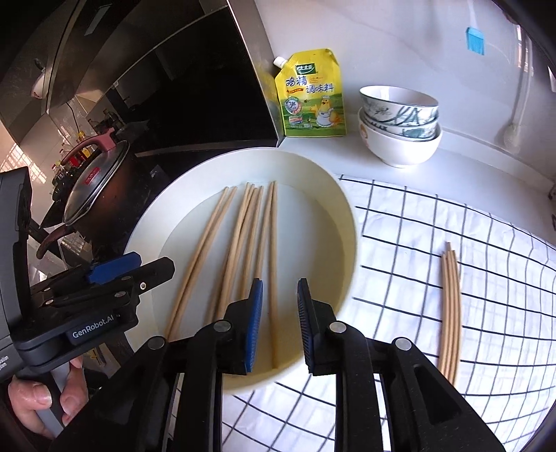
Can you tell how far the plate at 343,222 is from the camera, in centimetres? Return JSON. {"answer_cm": 20.9}
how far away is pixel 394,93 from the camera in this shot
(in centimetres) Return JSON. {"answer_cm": 24.4}
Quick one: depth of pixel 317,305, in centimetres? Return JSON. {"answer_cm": 9.4}
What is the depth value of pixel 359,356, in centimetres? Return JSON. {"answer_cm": 5.8}
